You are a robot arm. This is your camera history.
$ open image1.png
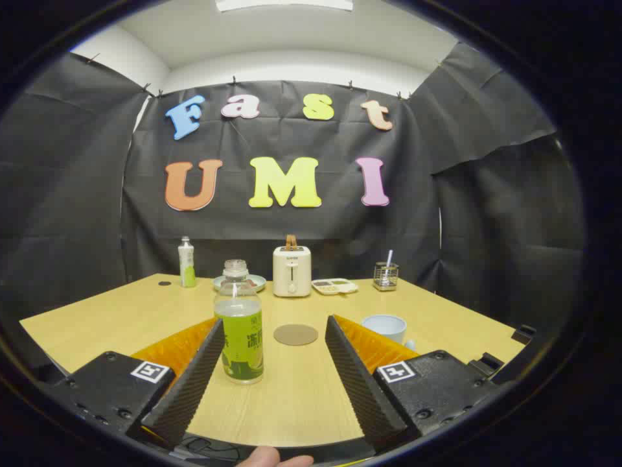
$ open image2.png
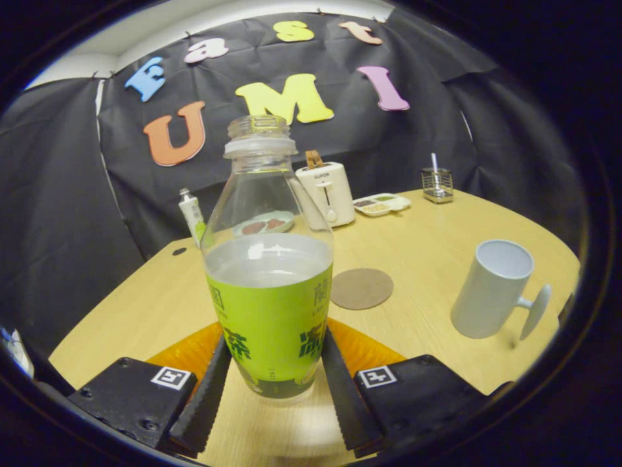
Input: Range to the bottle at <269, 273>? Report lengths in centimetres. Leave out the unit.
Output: 8.1
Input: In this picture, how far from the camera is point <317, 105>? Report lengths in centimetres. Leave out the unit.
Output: 63.0
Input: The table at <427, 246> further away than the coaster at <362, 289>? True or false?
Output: True
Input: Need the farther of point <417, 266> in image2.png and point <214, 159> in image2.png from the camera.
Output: point <214, 159> in image2.png
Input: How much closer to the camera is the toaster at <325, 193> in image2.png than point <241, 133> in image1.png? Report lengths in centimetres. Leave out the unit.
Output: 37.5
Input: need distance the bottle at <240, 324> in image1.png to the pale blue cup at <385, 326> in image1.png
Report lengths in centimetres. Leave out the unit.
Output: 24.1
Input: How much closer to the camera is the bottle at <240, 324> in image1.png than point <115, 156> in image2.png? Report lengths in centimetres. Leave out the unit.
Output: 34.1
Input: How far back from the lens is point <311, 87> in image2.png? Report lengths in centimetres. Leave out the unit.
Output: 59.7
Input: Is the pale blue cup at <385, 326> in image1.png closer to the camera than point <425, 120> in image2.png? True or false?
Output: True
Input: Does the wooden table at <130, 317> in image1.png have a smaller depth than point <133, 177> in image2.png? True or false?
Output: True
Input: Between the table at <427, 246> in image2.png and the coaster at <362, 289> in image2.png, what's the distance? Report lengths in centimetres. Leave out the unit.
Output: 18.0
